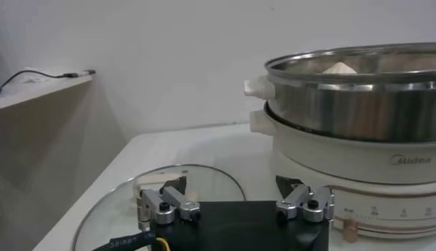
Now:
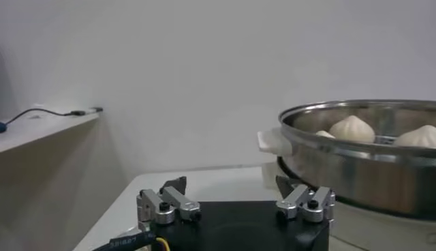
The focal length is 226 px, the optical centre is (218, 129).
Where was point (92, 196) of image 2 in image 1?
[94, 158]
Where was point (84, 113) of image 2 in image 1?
[77, 75]
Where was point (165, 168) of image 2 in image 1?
[161, 128]
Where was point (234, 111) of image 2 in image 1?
[226, 68]
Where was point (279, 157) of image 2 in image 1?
[266, 104]
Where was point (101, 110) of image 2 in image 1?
[94, 72]
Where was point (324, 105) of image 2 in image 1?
[311, 54]
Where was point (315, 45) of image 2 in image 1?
out of view
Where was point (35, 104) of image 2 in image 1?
[27, 67]
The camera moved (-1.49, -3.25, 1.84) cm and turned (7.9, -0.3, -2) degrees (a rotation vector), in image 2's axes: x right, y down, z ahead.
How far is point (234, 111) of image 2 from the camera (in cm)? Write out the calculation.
In image 1: (226, 68)
Lens distortion: small
Without the rotation = (226, 68) rotated by (-7.9, 0.3, 2) degrees = (228, 101)
Shift in y = 101 - 111 = -10 px
Pixels from centre = 101 - 129 = -28 px
Depth = (focal length × move down - pixels from centre × move ahead) / shift = (226 × (-3.25) - (-28) × 1.84) / (-10) = (-734.5 - (-51.52)) / (-10) = -682.98 / (-10) = 68.3 cm
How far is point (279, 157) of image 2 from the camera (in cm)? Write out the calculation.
In image 1: (266, 104)
Lens distortion: small
Without the rotation = (266, 104) rotated by (-7.9, 0.3, 2) degrees = (267, 137)
Shift in y = 137 - 157 = -20 px
Pixels from centre = 137 - 129 = 8 px
Depth = (focal length × move down - pixels from centre × move ahead) / shift = (226 × (-3.25) - 8 × 1.84) / (-20) = (-734.5 - 14.72) / (-20) = -749.22 / (-20) = 37.5 cm
